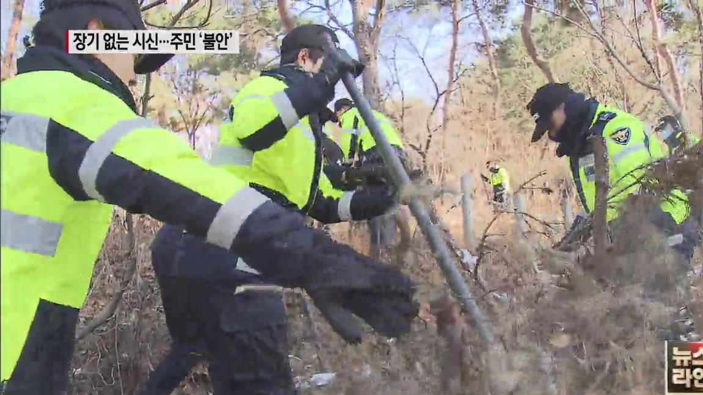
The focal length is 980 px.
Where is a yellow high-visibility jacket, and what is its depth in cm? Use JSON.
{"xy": [287, 149], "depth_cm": 312.4}
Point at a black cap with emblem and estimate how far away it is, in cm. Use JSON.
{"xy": [546, 105], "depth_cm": 345.8}
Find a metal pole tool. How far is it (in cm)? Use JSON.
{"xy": [418, 209], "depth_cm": 278.6}
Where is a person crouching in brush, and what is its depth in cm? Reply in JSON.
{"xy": [622, 157], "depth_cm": 324.7}
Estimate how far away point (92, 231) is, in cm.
242.9
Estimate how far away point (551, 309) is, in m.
2.650
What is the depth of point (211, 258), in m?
2.968
